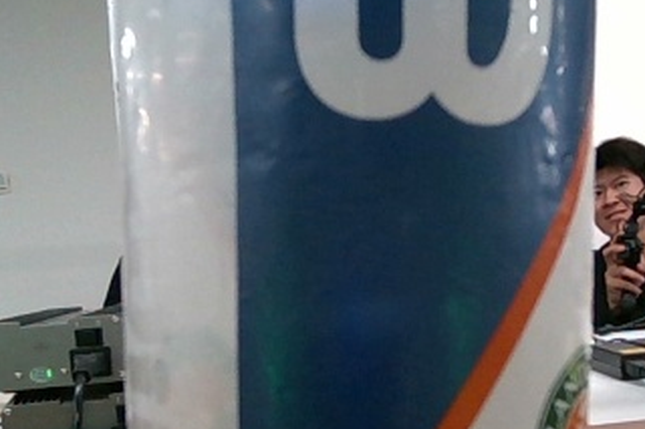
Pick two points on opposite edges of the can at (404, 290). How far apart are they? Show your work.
True size ≈ 6.2 cm
Opposite edges: (125, 290), (589, 290)
Size in the image = 589 − 125 = 464 px
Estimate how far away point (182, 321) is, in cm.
9.8
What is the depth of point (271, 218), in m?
0.093
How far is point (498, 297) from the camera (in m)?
0.098
